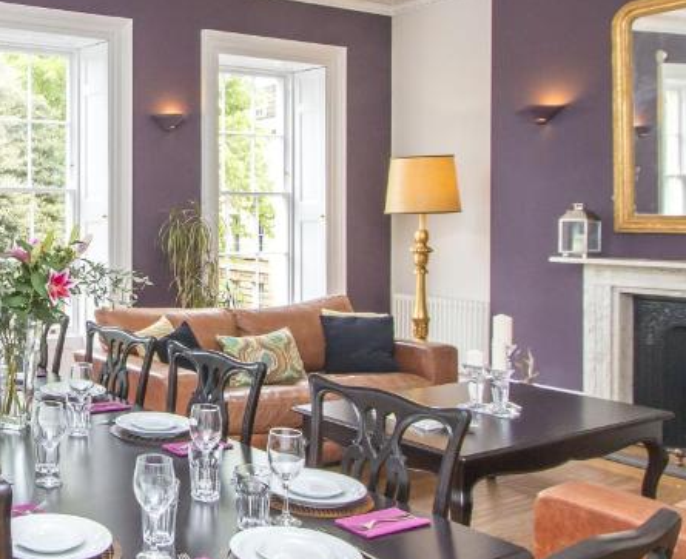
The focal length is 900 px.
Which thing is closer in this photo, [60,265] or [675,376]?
[60,265]

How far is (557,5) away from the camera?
19.2ft

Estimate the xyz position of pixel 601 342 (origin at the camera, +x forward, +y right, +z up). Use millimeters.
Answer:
(5619, 1484, -355)

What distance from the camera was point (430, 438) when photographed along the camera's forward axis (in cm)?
332

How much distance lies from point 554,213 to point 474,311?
3.67ft

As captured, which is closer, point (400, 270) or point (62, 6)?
point (62, 6)

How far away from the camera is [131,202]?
5.87 m

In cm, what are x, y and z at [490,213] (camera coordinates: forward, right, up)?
(652, 101, 47)

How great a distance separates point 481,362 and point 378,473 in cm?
162

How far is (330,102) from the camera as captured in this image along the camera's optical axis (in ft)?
22.9

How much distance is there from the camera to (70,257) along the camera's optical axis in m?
2.54

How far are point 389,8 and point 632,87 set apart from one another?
2.42 m

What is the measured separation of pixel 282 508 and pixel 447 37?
549cm

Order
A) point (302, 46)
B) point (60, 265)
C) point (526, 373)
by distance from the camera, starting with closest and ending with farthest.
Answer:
point (60, 265) → point (526, 373) → point (302, 46)

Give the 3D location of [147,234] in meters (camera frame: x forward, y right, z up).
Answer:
(5.97, -1.32, 0.30)

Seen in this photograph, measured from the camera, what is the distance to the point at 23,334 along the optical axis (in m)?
2.58

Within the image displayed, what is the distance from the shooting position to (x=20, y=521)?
1.80 m

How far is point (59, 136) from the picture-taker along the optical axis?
5.81 metres

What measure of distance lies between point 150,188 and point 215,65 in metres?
1.04

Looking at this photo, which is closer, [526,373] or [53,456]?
[53,456]

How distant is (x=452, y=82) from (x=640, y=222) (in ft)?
6.62

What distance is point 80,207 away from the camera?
5.89 metres

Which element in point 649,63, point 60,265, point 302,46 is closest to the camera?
point 60,265
